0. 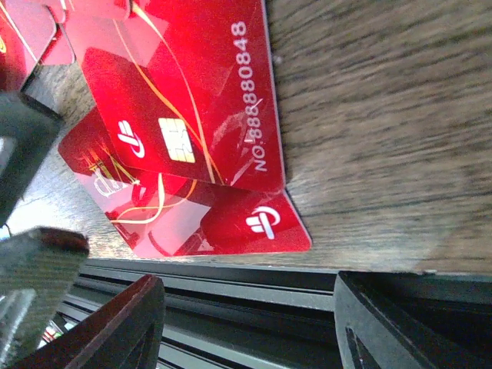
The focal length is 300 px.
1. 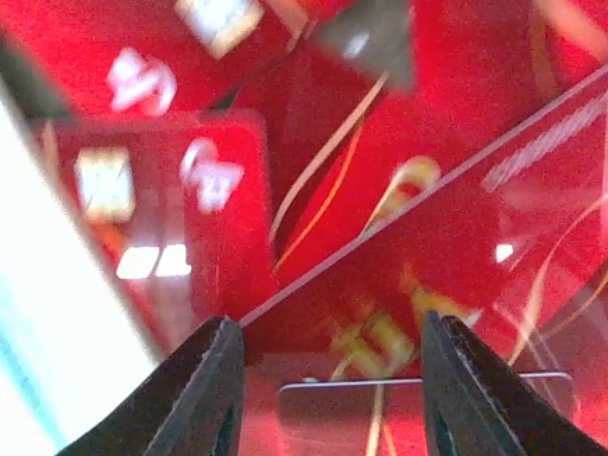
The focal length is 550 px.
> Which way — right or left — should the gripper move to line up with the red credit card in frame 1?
Left.
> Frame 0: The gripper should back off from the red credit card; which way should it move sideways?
Right.
